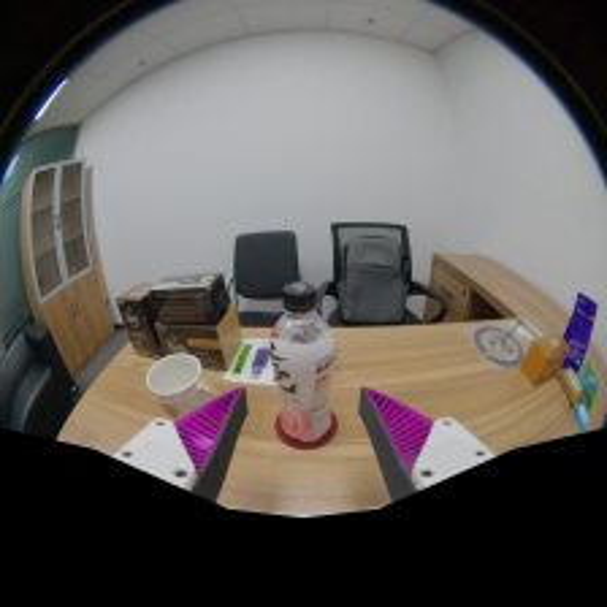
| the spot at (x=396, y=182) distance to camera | 53 in. |
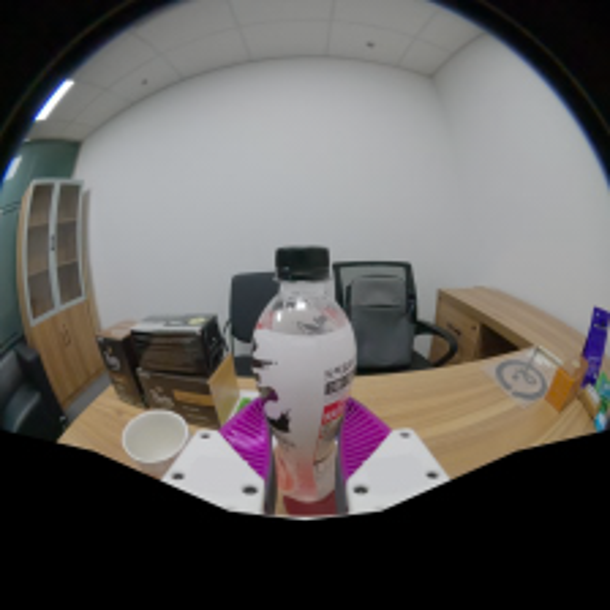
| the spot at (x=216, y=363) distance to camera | 13 in. |
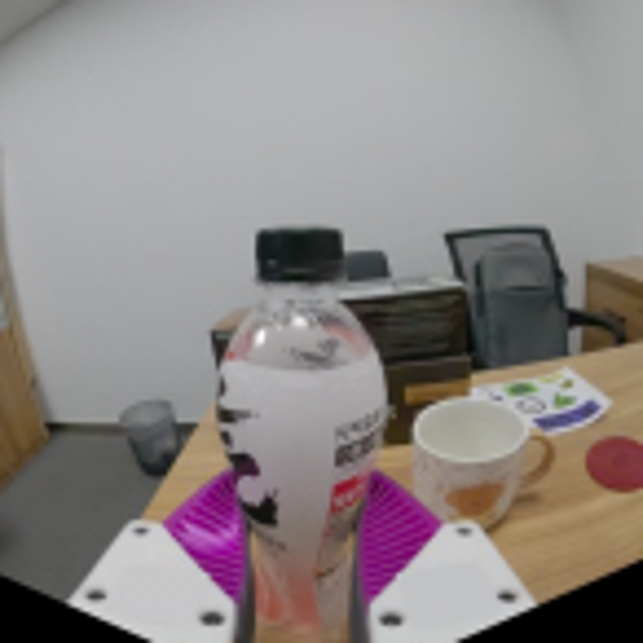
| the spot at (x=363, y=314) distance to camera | 14 in. |
